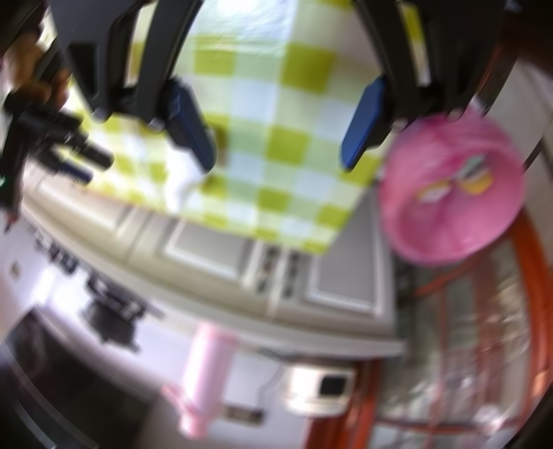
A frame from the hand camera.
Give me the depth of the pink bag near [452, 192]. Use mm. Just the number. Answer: 321
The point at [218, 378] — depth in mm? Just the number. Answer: 491
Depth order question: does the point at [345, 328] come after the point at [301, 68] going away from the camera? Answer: yes
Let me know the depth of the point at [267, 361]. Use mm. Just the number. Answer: 850
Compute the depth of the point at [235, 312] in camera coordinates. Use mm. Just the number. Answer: 439
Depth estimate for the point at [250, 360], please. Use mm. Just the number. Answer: 837
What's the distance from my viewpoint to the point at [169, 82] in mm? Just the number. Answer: 57
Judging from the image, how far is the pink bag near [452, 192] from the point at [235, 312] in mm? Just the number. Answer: 531
